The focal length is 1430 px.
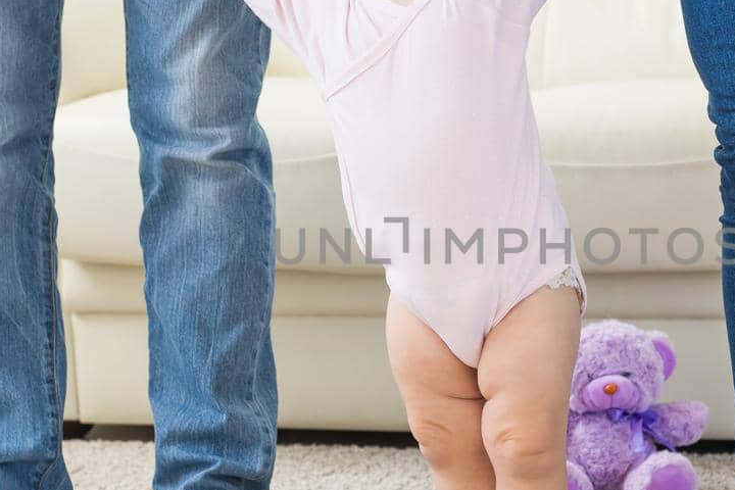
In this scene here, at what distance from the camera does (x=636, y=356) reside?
1.58 meters

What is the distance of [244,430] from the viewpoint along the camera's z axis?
143 centimetres

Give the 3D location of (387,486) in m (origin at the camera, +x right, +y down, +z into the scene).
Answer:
(0.02, 0.29, 1.70)

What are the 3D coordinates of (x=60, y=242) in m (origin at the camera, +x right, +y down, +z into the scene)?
(-0.39, 0.00, 1.90)

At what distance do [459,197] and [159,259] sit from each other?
1.28ft

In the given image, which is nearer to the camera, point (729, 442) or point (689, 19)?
point (689, 19)

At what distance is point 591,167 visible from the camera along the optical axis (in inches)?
67.4

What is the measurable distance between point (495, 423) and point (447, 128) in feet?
0.79

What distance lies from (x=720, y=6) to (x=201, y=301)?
1.91 ft

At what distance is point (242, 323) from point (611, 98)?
2.03 ft

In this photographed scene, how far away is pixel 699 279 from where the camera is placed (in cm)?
174

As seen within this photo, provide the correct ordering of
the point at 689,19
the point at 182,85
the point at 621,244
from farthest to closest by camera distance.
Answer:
the point at 621,244
the point at 182,85
the point at 689,19

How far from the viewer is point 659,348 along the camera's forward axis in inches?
65.3

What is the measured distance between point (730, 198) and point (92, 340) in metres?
1.05

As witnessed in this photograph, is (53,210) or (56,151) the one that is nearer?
(53,210)

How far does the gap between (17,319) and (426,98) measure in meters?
0.51

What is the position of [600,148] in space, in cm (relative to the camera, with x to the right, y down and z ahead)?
(28, -12, 171)

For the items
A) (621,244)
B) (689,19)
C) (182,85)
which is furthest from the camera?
(621,244)

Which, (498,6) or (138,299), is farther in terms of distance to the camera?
(138,299)

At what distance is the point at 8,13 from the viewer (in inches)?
54.8

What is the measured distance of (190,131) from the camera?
1389 millimetres

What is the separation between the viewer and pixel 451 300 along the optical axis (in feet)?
3.80

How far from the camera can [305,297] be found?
1.86 meters
